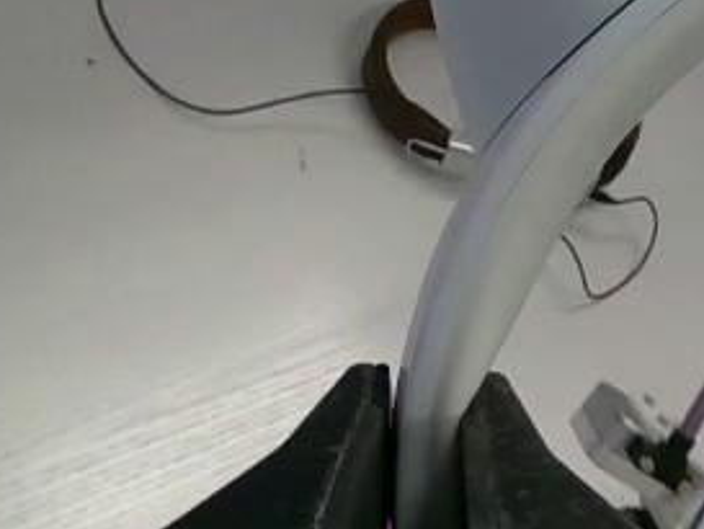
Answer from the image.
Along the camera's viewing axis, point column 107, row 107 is 643 mm out.
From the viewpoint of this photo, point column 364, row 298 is 639 mm away.
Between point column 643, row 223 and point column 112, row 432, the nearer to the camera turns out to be point column 112, row 432.
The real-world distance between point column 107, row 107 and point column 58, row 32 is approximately 62 mm.
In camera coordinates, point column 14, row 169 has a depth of 603 mm.
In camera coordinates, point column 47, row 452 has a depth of 532 mm.
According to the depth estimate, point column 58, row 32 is 659 mm from the camera.
